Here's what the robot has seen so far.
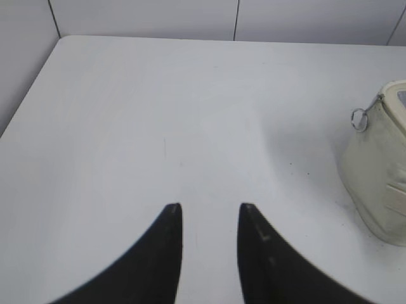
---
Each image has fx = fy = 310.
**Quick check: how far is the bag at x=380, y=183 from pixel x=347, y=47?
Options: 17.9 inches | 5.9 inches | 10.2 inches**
17.9 inches

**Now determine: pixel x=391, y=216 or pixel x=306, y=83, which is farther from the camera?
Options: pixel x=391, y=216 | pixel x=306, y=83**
pixel x=306, y=83

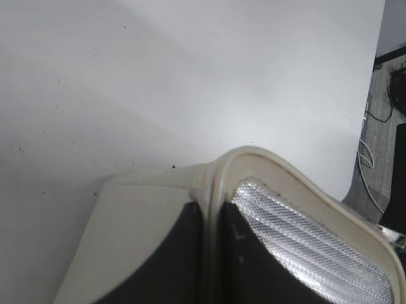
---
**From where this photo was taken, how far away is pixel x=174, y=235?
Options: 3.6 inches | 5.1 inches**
3.6 inches

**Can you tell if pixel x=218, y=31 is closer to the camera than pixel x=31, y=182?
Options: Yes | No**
No

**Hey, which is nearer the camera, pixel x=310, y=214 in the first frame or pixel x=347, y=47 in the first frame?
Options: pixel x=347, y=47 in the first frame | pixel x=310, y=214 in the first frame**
pixel x=310, y=214 in the first frame

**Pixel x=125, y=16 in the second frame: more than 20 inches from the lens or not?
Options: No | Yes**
No

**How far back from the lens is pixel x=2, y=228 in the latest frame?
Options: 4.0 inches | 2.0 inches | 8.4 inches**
8.4 inches

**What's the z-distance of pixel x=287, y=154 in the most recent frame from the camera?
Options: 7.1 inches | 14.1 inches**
14.1 inches

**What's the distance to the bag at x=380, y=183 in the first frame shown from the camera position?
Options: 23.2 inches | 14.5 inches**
14.5 inches

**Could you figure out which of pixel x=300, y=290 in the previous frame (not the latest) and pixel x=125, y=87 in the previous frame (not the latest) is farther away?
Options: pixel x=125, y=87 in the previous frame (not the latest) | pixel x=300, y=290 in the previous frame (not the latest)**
pixel x=125, y=87 in the previous frame (not the latest)

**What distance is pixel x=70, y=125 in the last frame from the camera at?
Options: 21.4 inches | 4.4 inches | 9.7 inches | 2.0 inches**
9.7 inches

